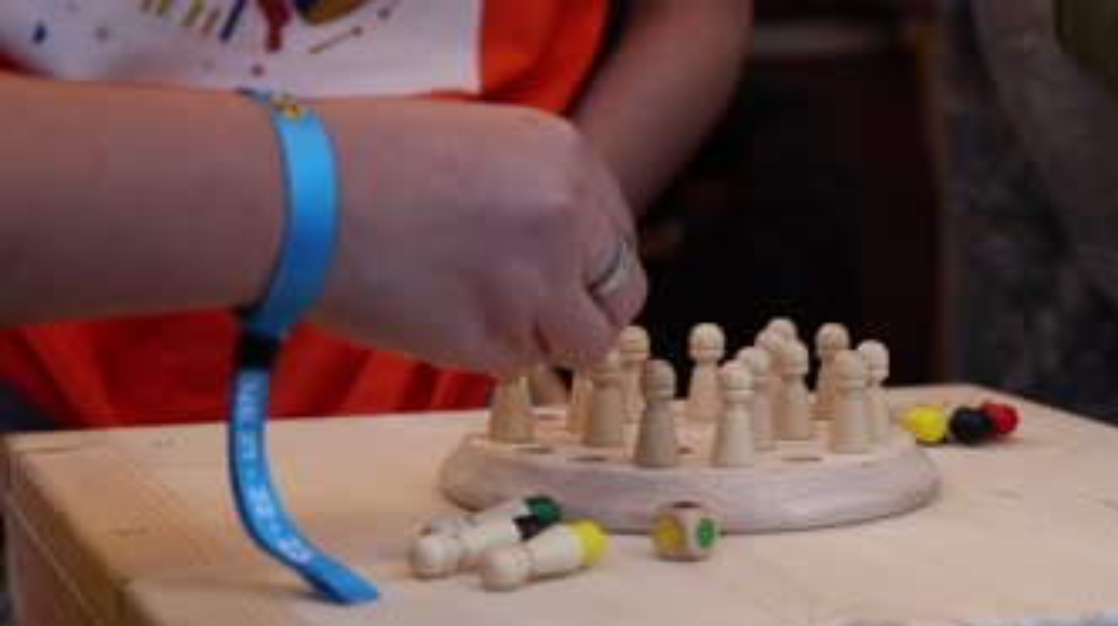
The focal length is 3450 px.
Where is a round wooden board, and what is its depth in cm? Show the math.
Pixel: (695, 479)
Edges: (442, 469), (937, 486)
Apparent size = √((937 − 442)² + (486 − 469)²) = 495 px
Physical size ≈ 19.2 cm
Depth = focal length × physical size ÷ apparent size = 3450 × 19.2 ÷ 495 = 133.8 cm
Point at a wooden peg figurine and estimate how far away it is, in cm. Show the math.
Pixel: (469, 543)
Edges: (412, 563), (550, 523)
Apparent size = √((550 − 412)² + (563 − 523)²) = 144 px
Physical size ≈ 5.1 cm
Depth = focal length × physical size ÷ apparent size = 3450 × 5.1 ÷ 144 = 122.2 cm
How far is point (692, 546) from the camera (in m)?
1.260
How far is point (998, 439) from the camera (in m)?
1.548
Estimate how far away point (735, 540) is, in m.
1.308
